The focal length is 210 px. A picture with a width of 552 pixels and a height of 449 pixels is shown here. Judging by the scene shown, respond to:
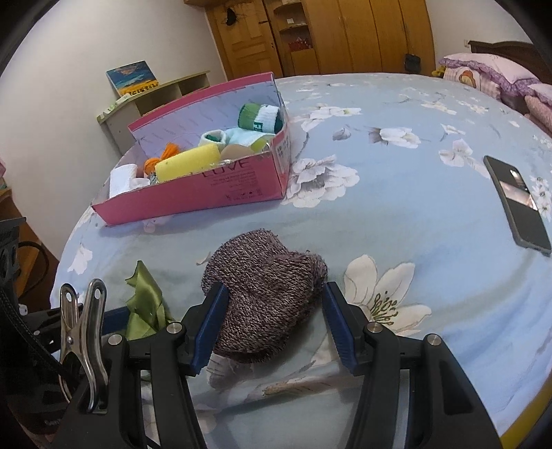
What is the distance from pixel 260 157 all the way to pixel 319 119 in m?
0.188

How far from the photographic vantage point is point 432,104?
0.353 m

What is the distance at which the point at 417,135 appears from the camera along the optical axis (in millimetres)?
218

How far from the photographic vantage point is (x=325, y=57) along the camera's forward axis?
187.6cm

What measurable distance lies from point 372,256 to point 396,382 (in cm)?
9.4

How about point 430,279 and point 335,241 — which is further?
point 335,241

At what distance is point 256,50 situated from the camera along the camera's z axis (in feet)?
7.424

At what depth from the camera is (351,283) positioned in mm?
123

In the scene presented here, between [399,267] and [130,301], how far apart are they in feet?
0.648

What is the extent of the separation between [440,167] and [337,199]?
13.4 cm

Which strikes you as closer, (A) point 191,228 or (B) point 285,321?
(B) point 285,321

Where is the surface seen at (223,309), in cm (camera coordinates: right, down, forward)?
(-2.7, 3.9, 10.0)

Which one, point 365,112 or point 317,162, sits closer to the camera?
point 317,162

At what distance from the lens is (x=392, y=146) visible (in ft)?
0.673

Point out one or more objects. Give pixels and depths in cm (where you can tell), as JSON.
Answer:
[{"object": "wooden wardrobe", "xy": [328, 35]}, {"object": "brown knitted sock", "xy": [262, 294], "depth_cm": 10.4}, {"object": "black phone", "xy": [518, 200]}, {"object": "ribbon", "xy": [145, 304], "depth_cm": 13.2}]

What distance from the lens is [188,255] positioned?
0.581ft

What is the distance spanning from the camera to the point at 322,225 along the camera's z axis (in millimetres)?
159

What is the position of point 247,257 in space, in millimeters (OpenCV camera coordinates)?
(-16, 14, 119)
